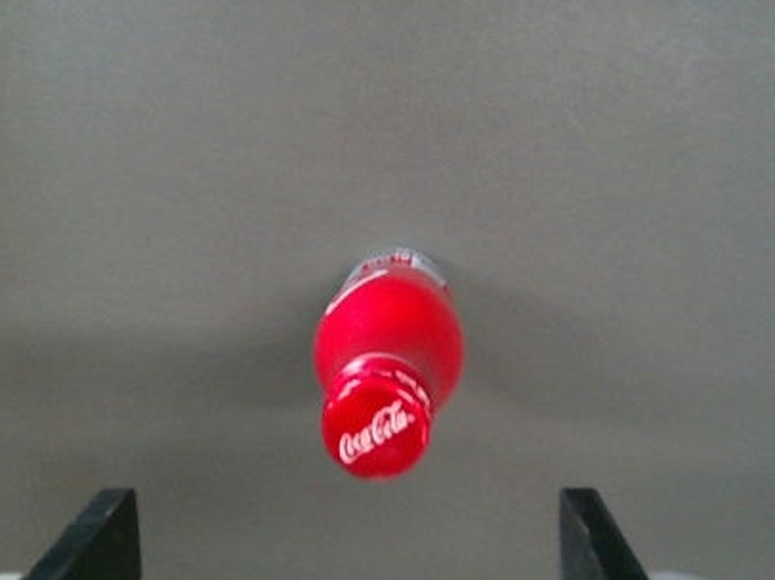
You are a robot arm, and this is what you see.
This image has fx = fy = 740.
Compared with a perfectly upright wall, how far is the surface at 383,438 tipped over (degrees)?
88

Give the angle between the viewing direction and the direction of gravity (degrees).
9

